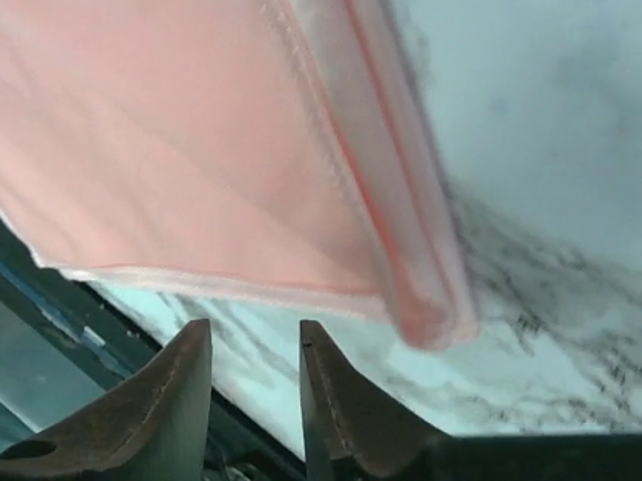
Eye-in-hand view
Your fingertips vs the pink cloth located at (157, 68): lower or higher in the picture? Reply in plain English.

The fingertips are lower in the picture.

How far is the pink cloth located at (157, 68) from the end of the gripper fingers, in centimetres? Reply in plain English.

Straight-line range from the fingertips to the pink cloth: 7.7 centimeters.

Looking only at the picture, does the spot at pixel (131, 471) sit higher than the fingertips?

No.

